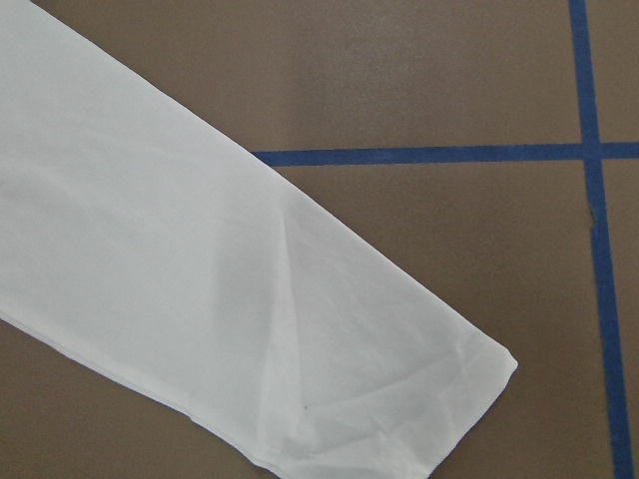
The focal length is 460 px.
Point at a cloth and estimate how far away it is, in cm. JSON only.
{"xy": [165, 259], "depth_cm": 28.0}
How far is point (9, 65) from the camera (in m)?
0.32
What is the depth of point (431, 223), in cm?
26.7
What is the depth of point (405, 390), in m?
0.25
